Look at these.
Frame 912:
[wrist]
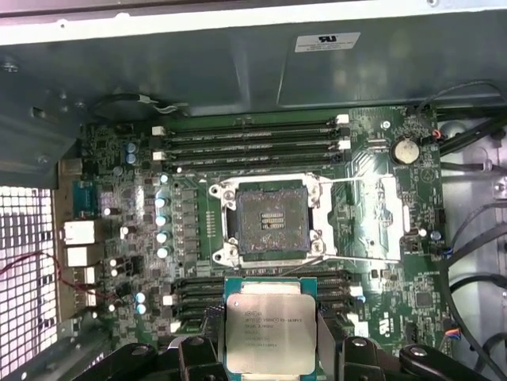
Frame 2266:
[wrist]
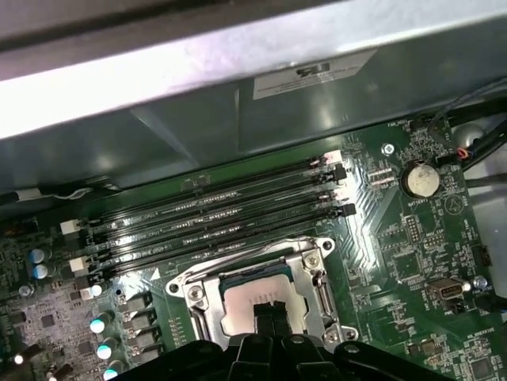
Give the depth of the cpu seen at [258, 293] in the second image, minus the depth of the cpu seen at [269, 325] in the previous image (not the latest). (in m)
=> 0.03
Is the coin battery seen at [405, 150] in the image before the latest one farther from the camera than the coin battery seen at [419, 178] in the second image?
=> yes
